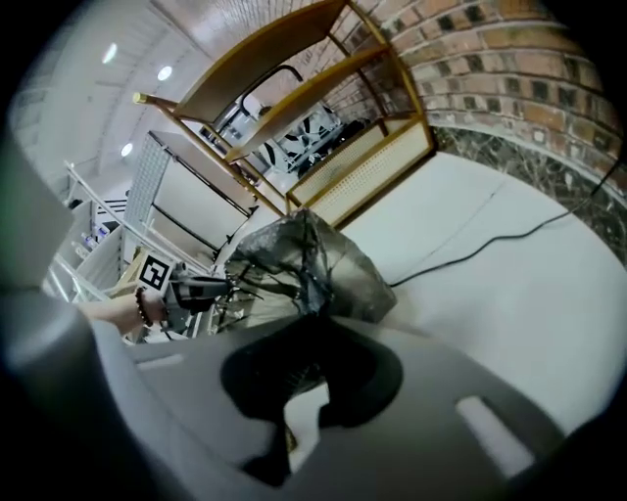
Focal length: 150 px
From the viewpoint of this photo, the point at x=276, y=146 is one hundred five centimetres away.
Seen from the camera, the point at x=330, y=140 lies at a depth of one hundred ten centimetres.
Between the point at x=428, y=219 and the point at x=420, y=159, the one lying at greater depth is the point at x=420, y=159.
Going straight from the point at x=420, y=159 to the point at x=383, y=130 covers twenty-eight centimetres.
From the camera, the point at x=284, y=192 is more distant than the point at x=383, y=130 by ninety-four centimetres.
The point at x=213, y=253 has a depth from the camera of two hundred twenty-three centimetres.
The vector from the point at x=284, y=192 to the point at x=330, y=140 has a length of seventy-two centimetres.
